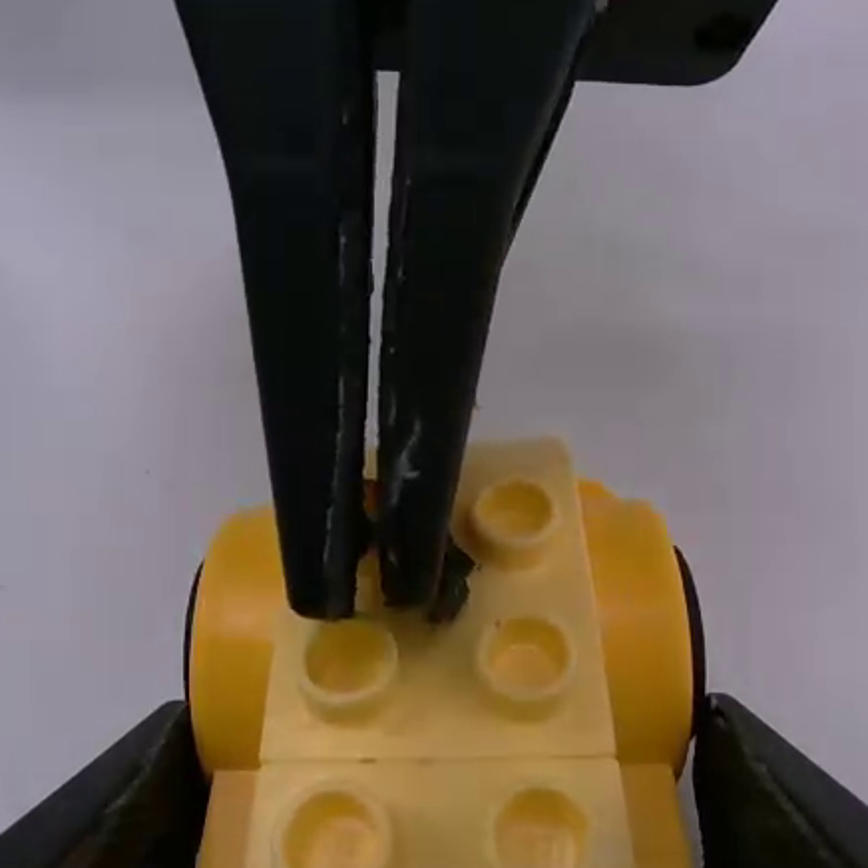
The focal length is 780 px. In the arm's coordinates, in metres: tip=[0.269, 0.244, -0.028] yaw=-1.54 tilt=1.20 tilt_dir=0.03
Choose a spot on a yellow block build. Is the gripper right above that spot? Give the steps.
Yellow block build: pixel (438, 741)
Going straight down, the gripper lands at: (452, 745)
Offset right in the image ~ -0.001 m
Offset up in the image ~ -0.011 m
Image right, in the arm's axes = (cos(yaw), sin(yaw)) = (cos(-1.54), sin(-1.54)) = (0.031, -1.000)
Image up, in the arm's axes = (-sin(yaw), cos(yaw)) = (1.000, 0.031)
Move = offset right * image right + offset up * image up = -0.001 * (0.031, -1.000) + (-0.011) * (1.000, 0.031) = (-0.011, 0.001) m
Target = tip + move = (0.269, 0.244) + (-0.011, 0.001) = (0.258, 0.245) m
Distance to move = sqrt((-0.011)**2 + 0.001**2) = 0.011 m
Lined up (within 0.02 m)? 0.011 < 0.02, so yes
